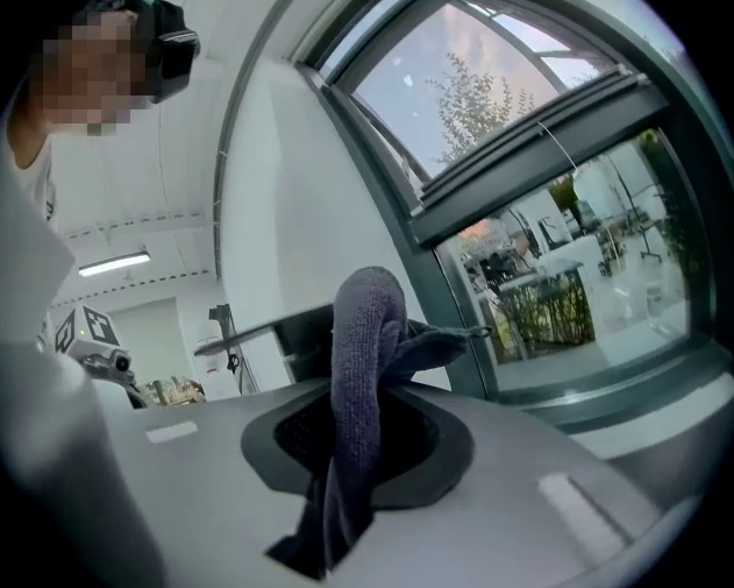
From the camera, how far is point (323, 231)?
=> Around 29.2 cm.
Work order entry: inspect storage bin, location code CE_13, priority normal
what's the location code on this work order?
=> The location code is CE_13.
Range to the dark grey-blue cloth seen at (365, 369)?
=> Around 7.5 cm.
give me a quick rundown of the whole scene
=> A dark grey-blue cloth stands up in a bent, folded shape in front of a black piece on a grey surface. A person in a light top is at the left with their face blurred out, and a dark-framed window fills much of the right side. Through the glass you can see sky and leaves, along with what look like reflections of the room.
How far away from the viewer does point (453, 222) sit?
=> Around 35.5 cm.
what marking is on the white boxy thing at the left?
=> It has black-and-white square markers on it, like fiducial tags.
Range to point (376, 160)?
=> Around 42.6 cm.
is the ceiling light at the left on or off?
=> The ceiling light is on.
